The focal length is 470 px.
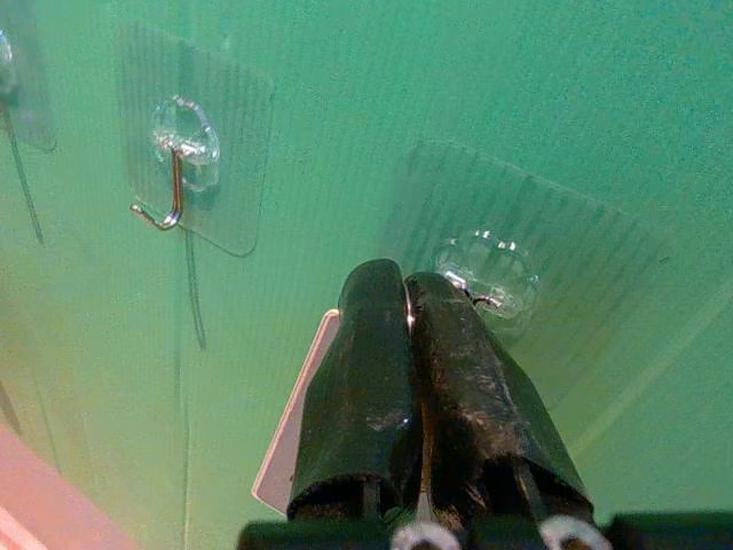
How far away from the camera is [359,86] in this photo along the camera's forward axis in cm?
10.6

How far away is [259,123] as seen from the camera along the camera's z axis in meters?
0.125

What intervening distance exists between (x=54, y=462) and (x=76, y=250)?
258mm

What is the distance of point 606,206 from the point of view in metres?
0.092

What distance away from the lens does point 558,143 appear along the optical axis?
0.091 metres

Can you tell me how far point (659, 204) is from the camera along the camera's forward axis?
8.7 cm

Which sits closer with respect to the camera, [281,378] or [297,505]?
[297,505]

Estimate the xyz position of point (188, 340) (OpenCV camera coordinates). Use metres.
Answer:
(-0.073, 0.030, 0.191)

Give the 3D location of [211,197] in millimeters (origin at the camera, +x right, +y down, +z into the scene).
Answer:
(-49, -23, 146)

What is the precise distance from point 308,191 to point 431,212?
0.119ft

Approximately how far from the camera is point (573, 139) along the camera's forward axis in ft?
0.294

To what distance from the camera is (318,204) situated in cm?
12.7

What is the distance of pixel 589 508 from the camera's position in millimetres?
61

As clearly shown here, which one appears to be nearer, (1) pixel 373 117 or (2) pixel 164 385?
(1) pixel 373 117

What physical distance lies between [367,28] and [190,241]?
96 mm

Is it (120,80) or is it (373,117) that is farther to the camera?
(120,80)

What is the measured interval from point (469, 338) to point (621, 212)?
0.133 feet

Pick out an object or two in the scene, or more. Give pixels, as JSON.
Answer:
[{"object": "white tag", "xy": [282, 453]}]
